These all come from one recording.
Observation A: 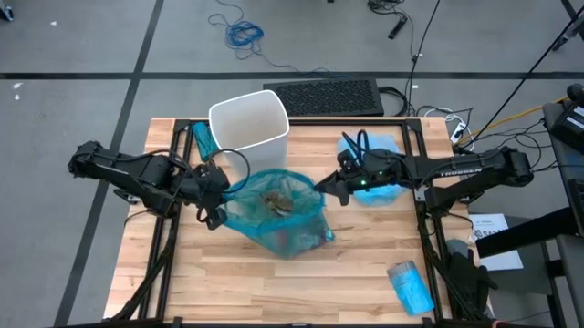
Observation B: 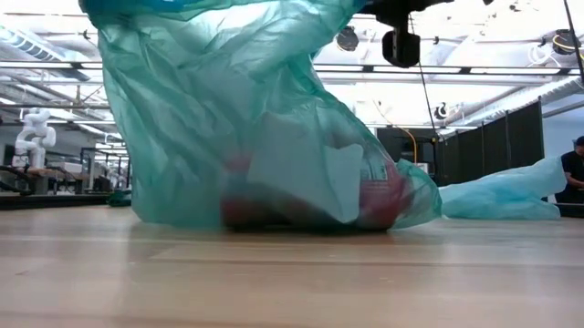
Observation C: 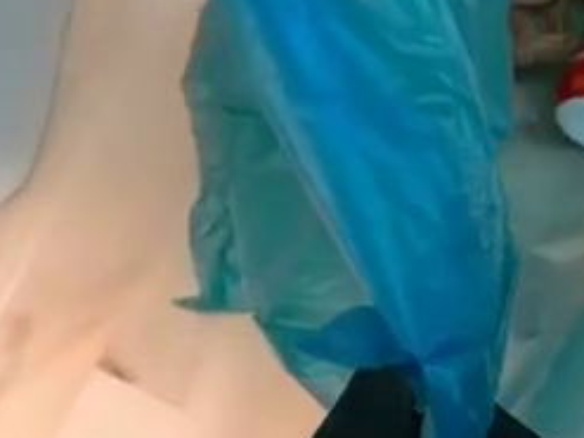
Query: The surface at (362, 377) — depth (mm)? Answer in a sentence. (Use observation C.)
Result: The range from the camera to the surface at (362, 377) is 93 mm.
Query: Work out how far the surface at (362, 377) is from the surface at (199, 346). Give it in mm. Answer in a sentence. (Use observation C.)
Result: Between the surface at (362, 377) and the surface at (199, 346), the distance is 238 mm.
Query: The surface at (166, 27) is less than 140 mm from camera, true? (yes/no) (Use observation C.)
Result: no
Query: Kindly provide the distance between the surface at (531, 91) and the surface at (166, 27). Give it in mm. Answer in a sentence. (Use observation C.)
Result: A string stretched from the surface at (531, 91) to the surface at (166, 27) would measure 163 mm.
